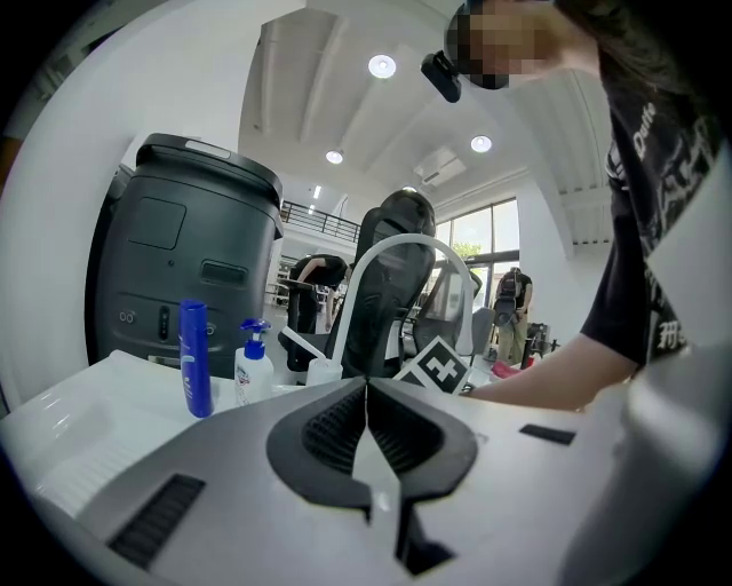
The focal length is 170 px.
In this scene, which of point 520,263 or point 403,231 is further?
point 520,263

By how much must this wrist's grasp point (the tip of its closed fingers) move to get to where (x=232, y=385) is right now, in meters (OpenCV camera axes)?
(-0.257, 0.118, 0.143)

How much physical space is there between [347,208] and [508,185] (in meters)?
5.12

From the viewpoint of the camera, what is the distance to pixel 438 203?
17.393ft

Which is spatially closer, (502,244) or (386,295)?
(386,295)

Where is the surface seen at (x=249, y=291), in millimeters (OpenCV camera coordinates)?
(-348, -7, 461)

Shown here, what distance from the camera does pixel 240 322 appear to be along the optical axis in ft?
1.45

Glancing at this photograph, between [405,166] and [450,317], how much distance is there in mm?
5470

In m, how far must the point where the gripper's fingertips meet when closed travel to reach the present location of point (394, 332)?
0.60

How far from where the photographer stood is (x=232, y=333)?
0.42 meters

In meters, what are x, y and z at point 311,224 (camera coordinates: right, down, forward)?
(-1.865, -2.354, 5.536)

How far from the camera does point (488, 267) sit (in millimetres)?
4426

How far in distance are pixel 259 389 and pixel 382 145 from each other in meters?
5.87

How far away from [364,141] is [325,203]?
7.959 feet

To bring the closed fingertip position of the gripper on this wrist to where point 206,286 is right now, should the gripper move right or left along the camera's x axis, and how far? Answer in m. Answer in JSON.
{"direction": "left", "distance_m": 0.428}

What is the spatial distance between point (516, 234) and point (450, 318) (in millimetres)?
4726

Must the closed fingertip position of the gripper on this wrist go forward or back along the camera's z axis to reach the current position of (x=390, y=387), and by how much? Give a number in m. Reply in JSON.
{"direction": "back", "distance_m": 0.020}

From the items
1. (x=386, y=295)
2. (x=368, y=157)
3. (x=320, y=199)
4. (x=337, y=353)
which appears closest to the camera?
(x=337, y=353)

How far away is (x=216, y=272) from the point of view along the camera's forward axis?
0.38 m

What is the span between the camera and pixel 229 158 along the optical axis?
0.30m

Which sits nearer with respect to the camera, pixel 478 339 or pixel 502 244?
pixel 478 339

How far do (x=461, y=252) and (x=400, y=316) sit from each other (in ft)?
18.78

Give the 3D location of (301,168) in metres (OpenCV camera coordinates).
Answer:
(-2.045, -3.945, 4.572)

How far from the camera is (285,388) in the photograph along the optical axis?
29.9cm

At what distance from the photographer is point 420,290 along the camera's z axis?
841 millimetres

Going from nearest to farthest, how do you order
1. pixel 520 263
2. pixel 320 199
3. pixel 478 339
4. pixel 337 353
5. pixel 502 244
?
1. pixel 337 353
2. pixel 478 339
3. pixel 520 263
4. pixel 502 244
5. pixel 320 199

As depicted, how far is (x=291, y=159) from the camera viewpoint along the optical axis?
4.31 meters
